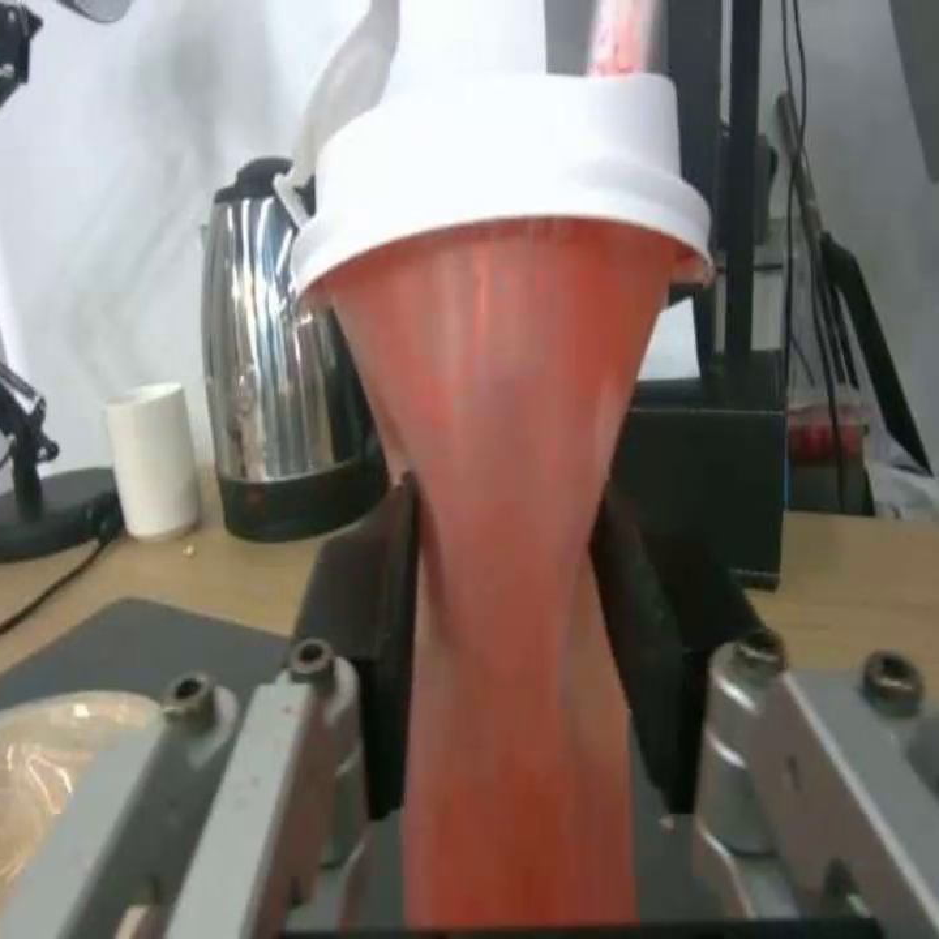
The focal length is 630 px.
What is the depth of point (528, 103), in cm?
9.9
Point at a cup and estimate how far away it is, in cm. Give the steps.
Position in the image: (150, 428)
Opposite edges: (113, 469), (193, 456)
Apparent size = sqrt((193 - 113)^2 + (469 - 456)^2) = 81 px
Actual size ≈ 6.8 cm
Distance from the camera = focal length * actual size / apparent size = 630 * 6.8 / 81 = 52.9 cm
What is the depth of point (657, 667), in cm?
9.5
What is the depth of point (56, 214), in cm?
81.7
